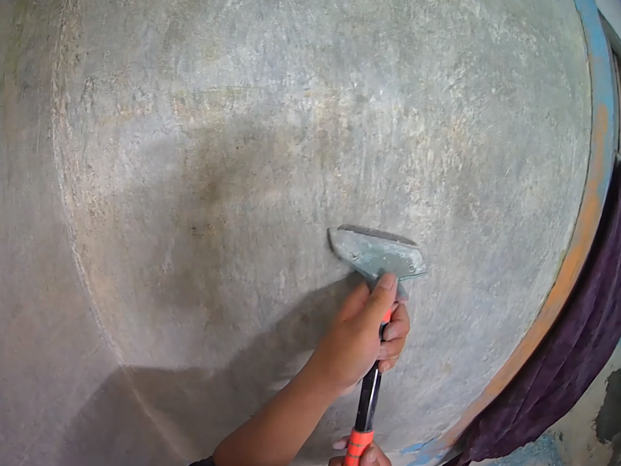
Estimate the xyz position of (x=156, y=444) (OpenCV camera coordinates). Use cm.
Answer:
(-36.9, 53.8, 44.3)

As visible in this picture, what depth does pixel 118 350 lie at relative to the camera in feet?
1.113

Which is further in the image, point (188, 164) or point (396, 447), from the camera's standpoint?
point (396, 447)

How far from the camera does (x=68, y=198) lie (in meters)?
0.232

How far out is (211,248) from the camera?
272 mm

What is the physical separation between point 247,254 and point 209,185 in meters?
0.082

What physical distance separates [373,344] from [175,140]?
10.17 inches

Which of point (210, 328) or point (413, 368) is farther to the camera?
point (413, 368)

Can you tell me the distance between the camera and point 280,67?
0.206 metres

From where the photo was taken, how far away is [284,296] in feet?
0.985

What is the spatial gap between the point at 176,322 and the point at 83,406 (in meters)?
0.227

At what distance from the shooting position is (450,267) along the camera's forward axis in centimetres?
29.8

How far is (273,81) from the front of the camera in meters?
0.211

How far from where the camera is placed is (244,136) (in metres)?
0.230

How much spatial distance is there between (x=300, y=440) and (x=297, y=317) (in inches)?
5.96

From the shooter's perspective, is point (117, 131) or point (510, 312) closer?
point (117, 131)

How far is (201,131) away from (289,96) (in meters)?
0.088

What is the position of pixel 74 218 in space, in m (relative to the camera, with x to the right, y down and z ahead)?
(-0.294, -0.020, 0.244)

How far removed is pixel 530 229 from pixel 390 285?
9.63 inches

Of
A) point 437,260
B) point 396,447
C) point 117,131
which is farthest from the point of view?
point 396,447

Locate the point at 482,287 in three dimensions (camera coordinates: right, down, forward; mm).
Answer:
(242, 72, 316)

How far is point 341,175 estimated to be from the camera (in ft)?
0.818

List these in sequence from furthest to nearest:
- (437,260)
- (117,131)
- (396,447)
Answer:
(396,447) → (437,260) → (117,131)
